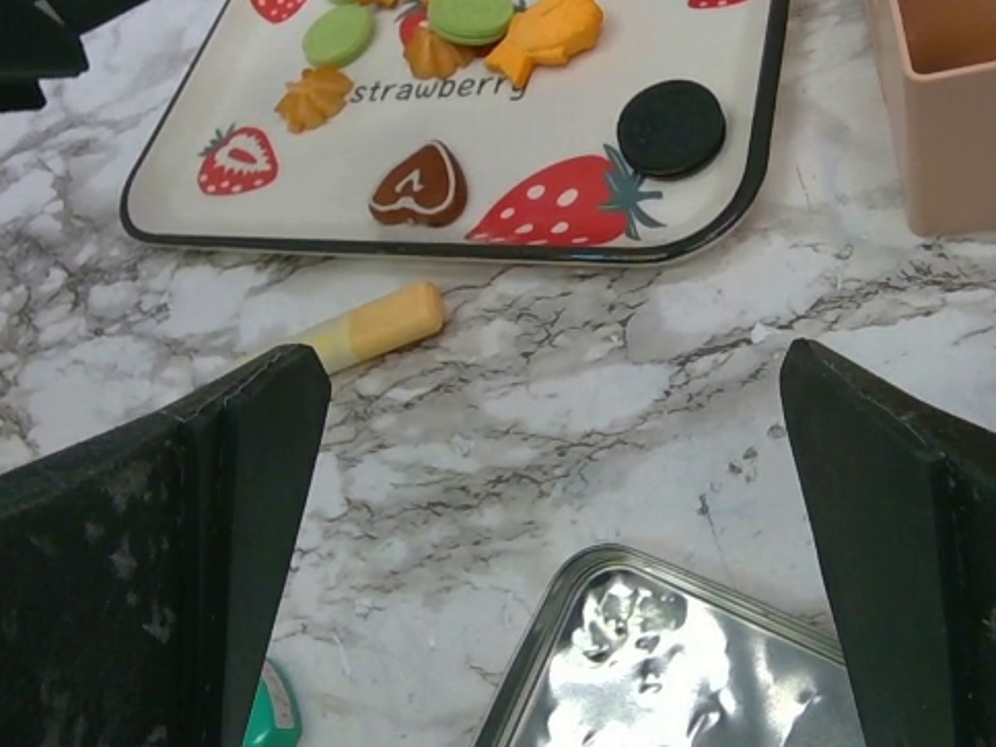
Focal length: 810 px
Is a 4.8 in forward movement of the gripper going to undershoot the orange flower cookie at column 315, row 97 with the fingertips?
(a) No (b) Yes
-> b
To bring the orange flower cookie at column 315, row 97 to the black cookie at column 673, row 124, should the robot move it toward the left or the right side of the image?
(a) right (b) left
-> a
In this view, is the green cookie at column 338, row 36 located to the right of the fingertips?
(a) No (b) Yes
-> a
